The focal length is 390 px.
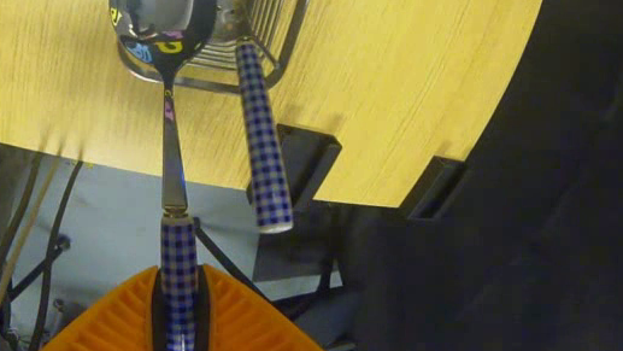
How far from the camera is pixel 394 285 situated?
3.145ft

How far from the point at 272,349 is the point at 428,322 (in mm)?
895

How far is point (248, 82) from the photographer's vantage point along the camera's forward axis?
17.2 centimetres

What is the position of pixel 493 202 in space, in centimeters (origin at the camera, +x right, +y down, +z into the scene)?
(40.0, 7.8, 79.2)

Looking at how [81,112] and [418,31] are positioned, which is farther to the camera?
[418,31]

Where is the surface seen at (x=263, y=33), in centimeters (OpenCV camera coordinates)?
(-3.0, -11.3, 25.8)

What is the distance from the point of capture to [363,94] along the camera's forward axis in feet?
1.068

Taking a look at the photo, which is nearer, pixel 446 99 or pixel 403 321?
pixel 446 99

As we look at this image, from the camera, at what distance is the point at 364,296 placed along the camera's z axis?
1.021 m

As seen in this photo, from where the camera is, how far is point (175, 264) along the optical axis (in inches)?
4.95

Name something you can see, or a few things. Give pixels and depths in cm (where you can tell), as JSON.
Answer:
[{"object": "spoon", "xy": [163, 0]}, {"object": "fork", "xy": [252, 65], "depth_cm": 17.5}]

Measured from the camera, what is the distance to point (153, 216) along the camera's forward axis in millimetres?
1185

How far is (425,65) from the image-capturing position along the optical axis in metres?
0.328

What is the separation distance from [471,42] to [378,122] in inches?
4.92

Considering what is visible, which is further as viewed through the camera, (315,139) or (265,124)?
(315,139)

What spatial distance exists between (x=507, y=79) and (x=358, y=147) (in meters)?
0.191

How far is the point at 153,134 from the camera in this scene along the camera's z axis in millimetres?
286

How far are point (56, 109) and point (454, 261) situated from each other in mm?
845
